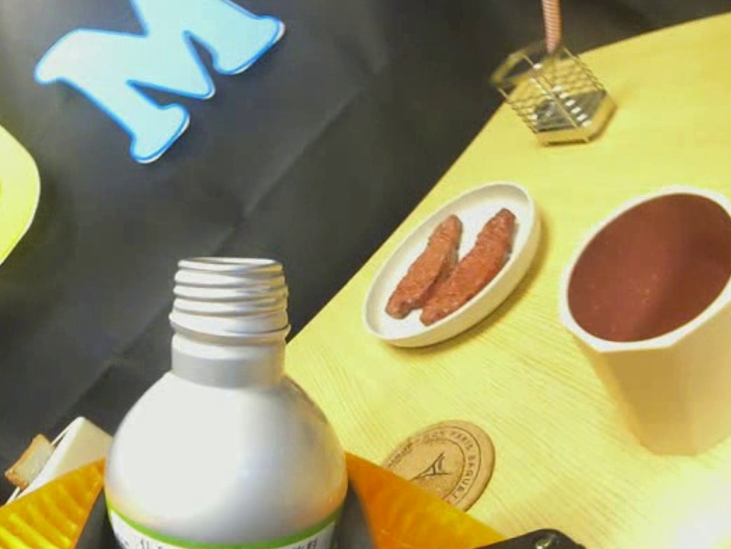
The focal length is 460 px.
Prompt: How far away does the spot at <410, 407> sit from the point where this was shot?
A) 35.7 cm B) 64.5 cm
Response: A

Prompt: what is distance of the spot at <212, 398> to the camera
A) 9.7 cm B) 5.6 cm C) 3.3 cm
Response: A

Prompt: How much distance lies between the spot at <153, 232> and the spot at <410, 407>, point to point?
A) 33.0 cm B) 66.9 cm C) 23.2 cm D) 47.0 cm
Response: D

Prompt: Distance from the spot at <411, 466> to the spot at <404, 353>?
A) 11.4 cm B) 17.7 cm
Response: B

